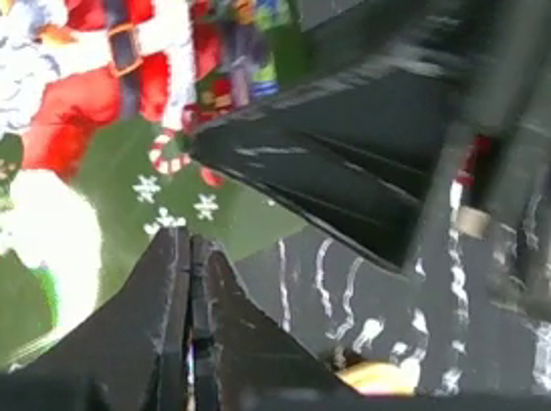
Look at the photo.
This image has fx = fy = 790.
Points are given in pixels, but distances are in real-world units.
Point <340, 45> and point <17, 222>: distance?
13.8 centimeters

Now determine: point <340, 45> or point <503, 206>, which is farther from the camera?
point <340, 45>

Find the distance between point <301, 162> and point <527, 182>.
6.4 centimeters

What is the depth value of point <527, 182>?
22.4 centimeters

